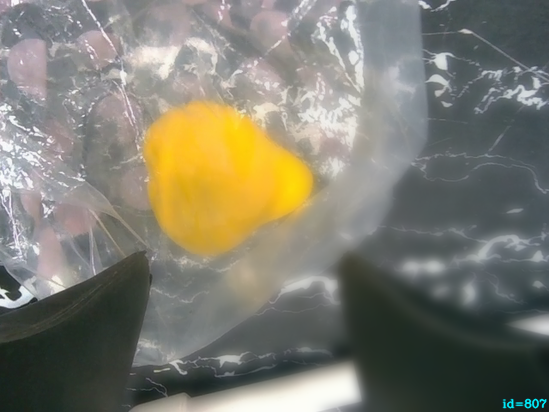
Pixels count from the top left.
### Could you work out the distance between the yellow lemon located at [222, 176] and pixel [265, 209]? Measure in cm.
3.0 cm

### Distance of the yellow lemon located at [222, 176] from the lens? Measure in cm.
19.4 cm

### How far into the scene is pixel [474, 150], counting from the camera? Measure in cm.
23.5 cm

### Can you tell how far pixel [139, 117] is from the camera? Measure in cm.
20.4 cm

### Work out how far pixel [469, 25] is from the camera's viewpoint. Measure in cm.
21.4 cm

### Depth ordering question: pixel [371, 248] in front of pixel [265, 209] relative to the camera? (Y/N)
N

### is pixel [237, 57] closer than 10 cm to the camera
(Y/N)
N

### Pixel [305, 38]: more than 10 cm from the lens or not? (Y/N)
Y

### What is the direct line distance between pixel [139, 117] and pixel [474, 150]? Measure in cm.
20.0 cm

